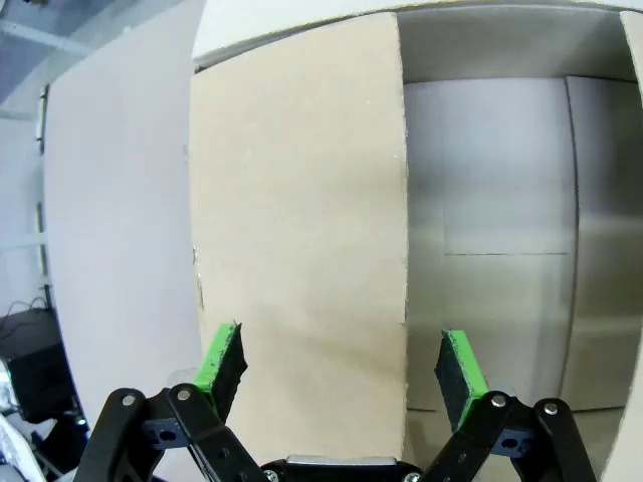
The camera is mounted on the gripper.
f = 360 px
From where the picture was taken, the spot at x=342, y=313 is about 15 cm away.
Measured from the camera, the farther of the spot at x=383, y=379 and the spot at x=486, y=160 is the spot at x=486, y=160.
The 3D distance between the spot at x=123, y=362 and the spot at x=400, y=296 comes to 41 cm.
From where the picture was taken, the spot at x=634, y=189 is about 18 cm away.
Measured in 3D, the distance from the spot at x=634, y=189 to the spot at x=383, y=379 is 21 cm.
